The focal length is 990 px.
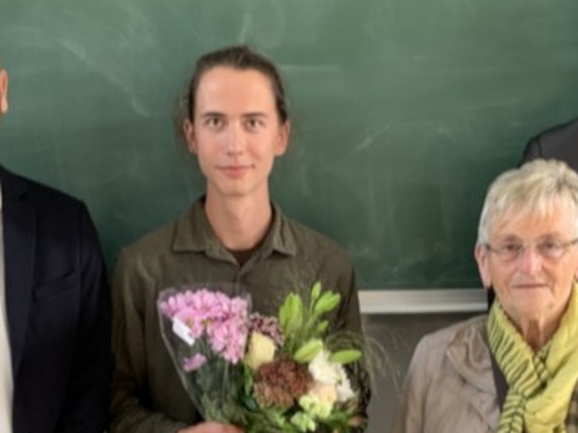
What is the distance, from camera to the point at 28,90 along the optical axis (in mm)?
2605

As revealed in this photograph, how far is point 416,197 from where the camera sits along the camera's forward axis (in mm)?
2692

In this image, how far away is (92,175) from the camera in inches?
104

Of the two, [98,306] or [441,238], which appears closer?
[98,306]

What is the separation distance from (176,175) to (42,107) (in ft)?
1.30

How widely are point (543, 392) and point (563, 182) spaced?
1.38ft

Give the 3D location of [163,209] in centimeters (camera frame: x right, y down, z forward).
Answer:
(-34, -2, 265)

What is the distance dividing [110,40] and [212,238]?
676 mm

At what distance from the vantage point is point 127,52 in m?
2.60

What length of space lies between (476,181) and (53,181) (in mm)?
1138

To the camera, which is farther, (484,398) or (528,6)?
(528,6)

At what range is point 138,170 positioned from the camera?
264 cm

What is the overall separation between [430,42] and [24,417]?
4.62 ft

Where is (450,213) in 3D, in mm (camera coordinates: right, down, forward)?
(438, -7, 2705)

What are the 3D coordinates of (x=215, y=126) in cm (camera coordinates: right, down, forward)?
(-17, -20, 222)

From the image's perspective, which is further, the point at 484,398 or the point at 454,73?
the point at 454,73

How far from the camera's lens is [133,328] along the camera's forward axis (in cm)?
229

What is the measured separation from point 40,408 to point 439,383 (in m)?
0.87

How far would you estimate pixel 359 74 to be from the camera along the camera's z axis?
2.64m

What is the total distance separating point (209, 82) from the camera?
7.38 feet

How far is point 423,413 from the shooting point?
6.91 ft
